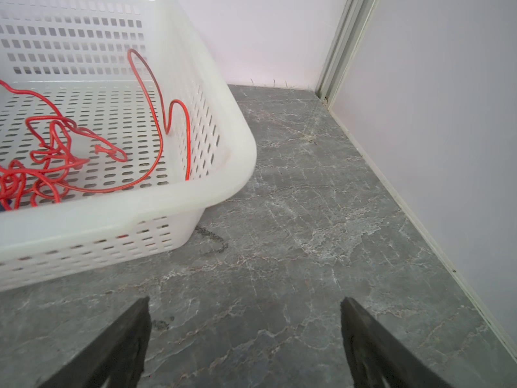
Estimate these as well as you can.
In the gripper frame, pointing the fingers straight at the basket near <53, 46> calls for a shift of 25cm left and 11cm up.
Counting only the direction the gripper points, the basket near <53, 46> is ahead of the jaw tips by 27cm.
